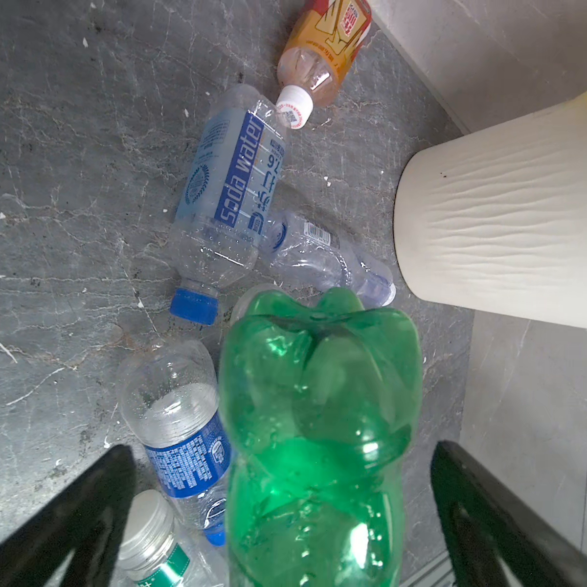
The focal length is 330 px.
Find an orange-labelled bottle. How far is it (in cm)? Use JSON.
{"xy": [332, 25], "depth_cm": 28.1}
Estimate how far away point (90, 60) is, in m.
0.215
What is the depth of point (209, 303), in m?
0.232
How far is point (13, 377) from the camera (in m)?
0.197
